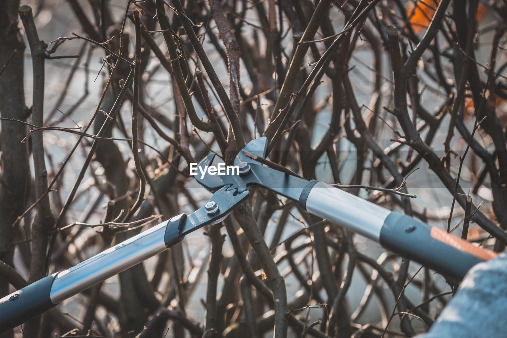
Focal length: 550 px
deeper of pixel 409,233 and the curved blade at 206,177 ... curved blade at 206,177
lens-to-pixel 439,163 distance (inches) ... 33.1
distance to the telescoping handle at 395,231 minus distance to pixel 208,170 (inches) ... -6.1
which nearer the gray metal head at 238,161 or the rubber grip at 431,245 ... rubber grip
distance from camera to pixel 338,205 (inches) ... 21.9
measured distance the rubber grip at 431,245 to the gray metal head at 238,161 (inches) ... 10.1
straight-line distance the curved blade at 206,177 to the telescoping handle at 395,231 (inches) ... 9.8
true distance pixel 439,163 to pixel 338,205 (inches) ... 13.8
